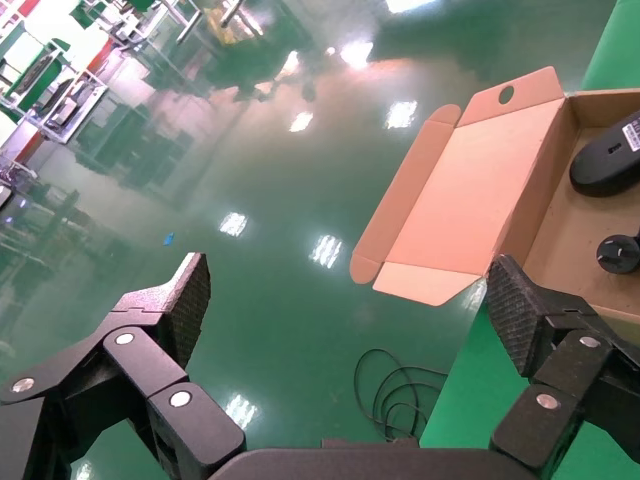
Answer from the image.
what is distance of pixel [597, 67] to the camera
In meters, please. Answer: about 0.536 meters
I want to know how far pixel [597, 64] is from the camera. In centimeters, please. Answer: about 53.9 centimeters
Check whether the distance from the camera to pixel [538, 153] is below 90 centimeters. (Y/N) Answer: Y
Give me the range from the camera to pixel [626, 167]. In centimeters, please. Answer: about 41.0 centimeters
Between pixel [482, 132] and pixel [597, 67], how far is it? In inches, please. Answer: about 6.1 inches
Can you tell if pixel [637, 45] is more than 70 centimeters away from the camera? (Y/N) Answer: N
